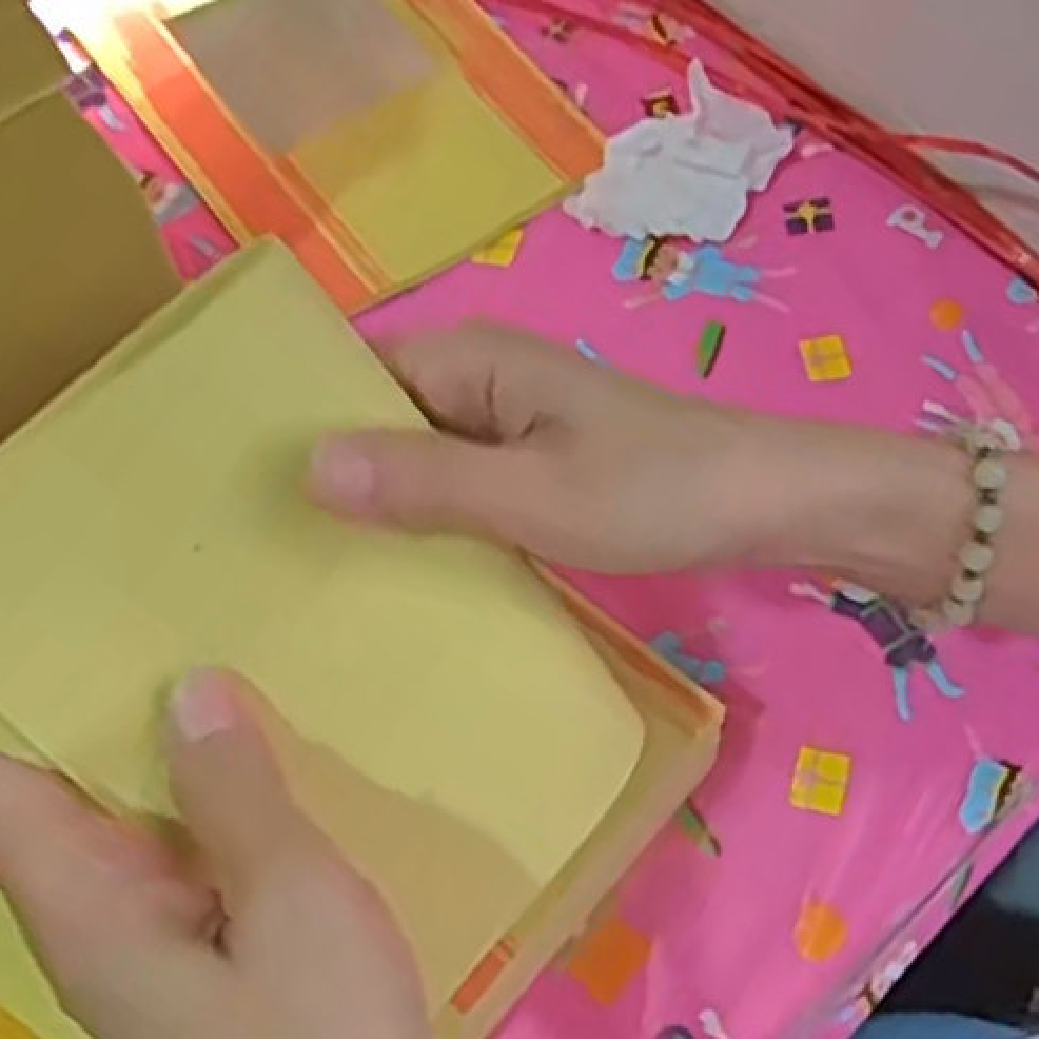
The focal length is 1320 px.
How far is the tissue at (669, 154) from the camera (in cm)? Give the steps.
Edges: (702, 63), (584, 227)
Physical span ≈ 8.7 cm
Apparent span = √((702 − 584)² + (227 − 63)²) = 202 px
Depth = focal length × physical span / apparent span = 1320 × 8.7 / 202 = 56.9 cm
